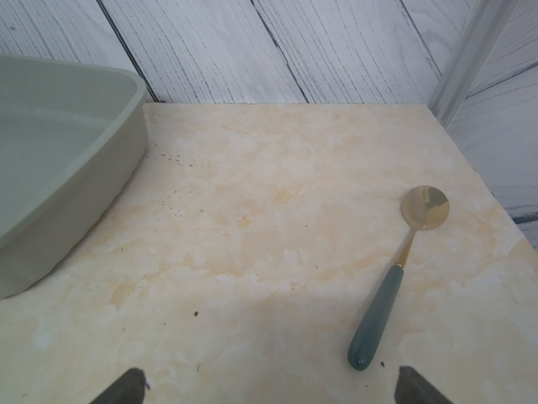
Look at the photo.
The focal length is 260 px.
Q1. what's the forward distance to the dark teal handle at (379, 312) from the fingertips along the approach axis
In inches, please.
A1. roughly 2.9 in

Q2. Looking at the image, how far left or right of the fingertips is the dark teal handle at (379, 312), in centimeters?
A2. 7.5 cm right

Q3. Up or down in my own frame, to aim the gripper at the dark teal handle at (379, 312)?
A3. down

